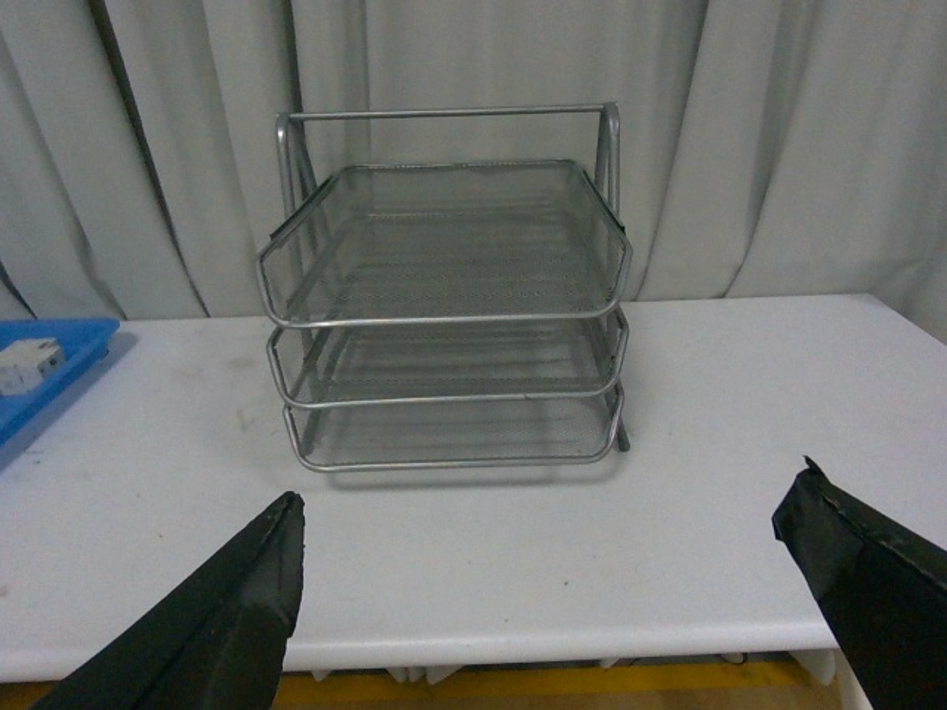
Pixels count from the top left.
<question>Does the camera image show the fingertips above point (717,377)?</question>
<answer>No.</answer>
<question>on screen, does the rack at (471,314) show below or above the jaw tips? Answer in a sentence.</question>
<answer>The rack at (471,314) appears above the jaw tips in the picture.</answer>
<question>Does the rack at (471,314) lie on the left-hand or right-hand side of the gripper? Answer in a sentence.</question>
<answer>Relative to the end effector, the rack at (471,314) falls on the left.</answer>
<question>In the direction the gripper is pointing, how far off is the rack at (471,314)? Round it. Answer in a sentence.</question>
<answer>Moving straight along its axis, the tool tip reaches the level of the rack at (471,314) after 26 centimeters.</answer>
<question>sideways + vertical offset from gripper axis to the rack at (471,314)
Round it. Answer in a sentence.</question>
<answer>In the tool frame, pointing the fingers straight at the rack at (471,314) calls for a shift of 1 centimeter to the left and 9 centimeters down.</answer>
